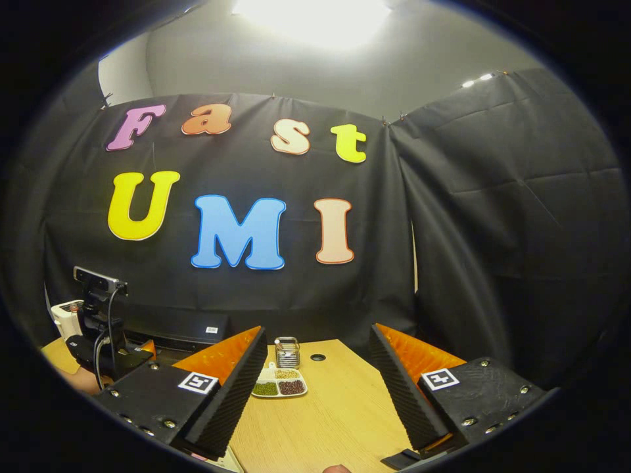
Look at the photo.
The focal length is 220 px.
The segment joining the oven at pixel (175, 325) and the spot at (390, 207) has a length of 99.0 cm.
The segment joining the spot at (206, 246) and the spot at (265, 140) has a length of 56.3 cm.
The segment joining the spot at (415, 104) and the spot at (334, 310) has a length of 152.0 cm.
The segment joining the spot at (355, 184) and the spot at (181, 181) has a length of 74.9 cm.
The oven at pixel (175, 325) sits 40.8 cm from the camera.
